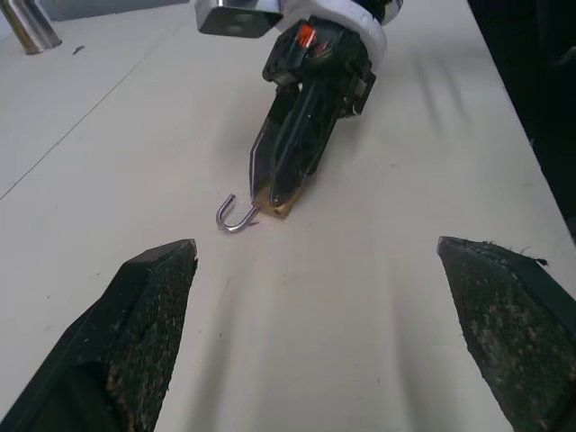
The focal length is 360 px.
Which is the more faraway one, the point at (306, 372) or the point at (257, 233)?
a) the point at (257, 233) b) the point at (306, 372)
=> a)
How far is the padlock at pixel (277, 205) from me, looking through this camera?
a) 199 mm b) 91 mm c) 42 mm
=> a)
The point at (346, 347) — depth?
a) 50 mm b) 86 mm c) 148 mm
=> c)
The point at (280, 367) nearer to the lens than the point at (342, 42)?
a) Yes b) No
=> a)
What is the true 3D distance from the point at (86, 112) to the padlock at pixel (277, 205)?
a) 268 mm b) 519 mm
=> a)
